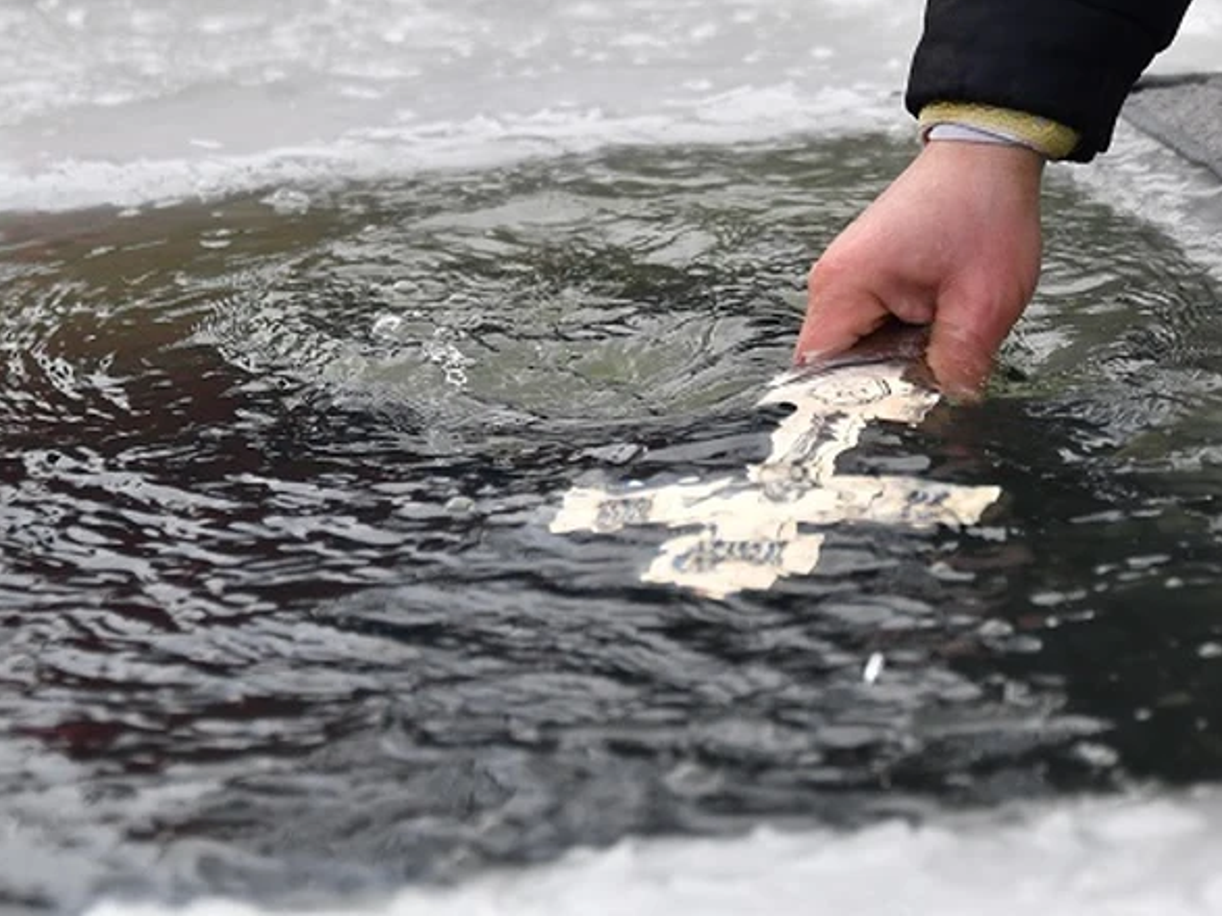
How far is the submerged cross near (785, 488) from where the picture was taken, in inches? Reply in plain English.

Seen from the camera, the submerged cross near (785, 488) lies at a depth of 60.9 inches.

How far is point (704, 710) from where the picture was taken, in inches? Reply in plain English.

Seen from the camera, point (704, 710) lies at a depth of 55.5 inches.

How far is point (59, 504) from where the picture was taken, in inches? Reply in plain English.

Seen from the camera, point (59, 504) lies at a depth of 62.9 inches.

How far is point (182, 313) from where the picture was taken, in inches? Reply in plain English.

Seen from the camera, point (182, 313) lies at a depth of 71.7 inches.

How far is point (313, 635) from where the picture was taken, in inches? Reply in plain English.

Seen from the camera, point (313, 635) lies at a depth of 57.9 inches.

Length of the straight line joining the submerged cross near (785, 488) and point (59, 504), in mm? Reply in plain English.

Measured in 3D, the distance from the submerged cross near (785, 488) to point (59, 504) is 304 millimeters.

